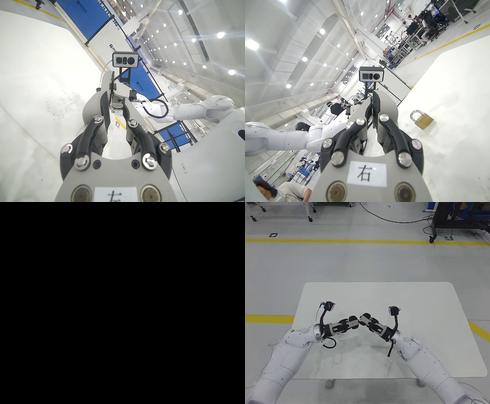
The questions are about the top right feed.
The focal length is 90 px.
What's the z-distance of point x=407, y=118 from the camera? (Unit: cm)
37.6 cm
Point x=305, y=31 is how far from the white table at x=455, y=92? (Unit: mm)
4430 mm
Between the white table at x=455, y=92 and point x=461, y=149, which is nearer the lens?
Point x=461, y=149
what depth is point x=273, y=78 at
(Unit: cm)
307.8 cm
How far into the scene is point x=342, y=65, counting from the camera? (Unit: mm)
6245 mm
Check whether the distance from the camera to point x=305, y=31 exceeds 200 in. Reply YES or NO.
NO
